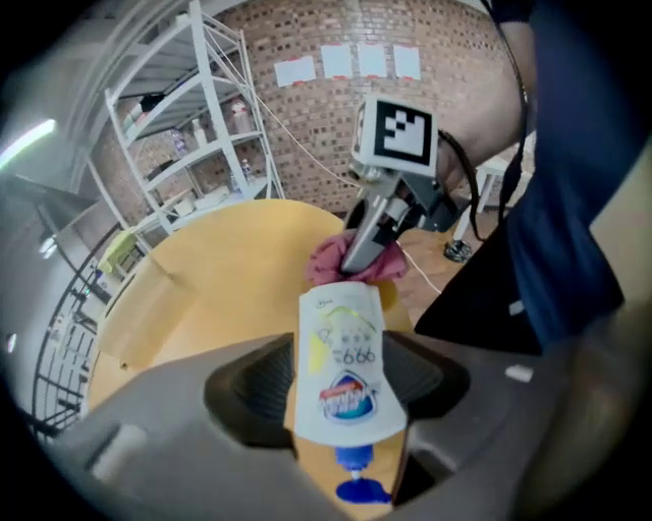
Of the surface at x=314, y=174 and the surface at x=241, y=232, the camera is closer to the surface at x=241, y=232.
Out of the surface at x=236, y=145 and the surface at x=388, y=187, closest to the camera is the surface at x=388, y=187.
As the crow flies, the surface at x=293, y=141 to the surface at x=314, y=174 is 333 mm.
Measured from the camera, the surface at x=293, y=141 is 1071 mm away.
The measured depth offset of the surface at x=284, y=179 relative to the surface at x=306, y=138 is 248 mm.
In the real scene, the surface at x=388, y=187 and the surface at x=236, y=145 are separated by 1547 mm, point to point.
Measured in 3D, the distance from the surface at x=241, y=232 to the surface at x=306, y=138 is 1141 mm.
